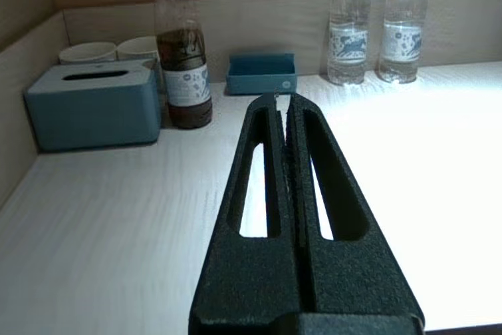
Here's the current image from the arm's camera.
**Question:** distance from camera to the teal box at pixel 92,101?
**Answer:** ~0.558 meters

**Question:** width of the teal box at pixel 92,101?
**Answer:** ~0.168 meters

